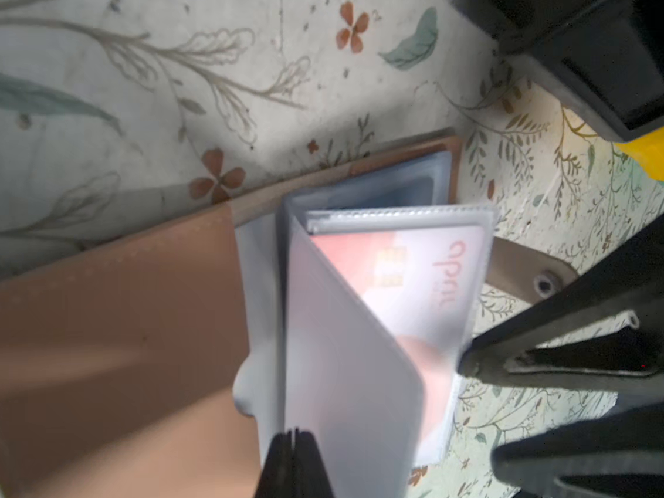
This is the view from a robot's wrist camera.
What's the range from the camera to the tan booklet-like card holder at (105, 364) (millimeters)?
82mm
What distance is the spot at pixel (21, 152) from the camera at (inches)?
2.6in
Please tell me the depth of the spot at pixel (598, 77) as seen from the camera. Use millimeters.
144mm
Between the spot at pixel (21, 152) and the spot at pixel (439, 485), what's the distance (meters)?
0.288m
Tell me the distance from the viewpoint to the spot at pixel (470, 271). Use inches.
4.5in
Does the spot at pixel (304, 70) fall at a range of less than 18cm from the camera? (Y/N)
Y
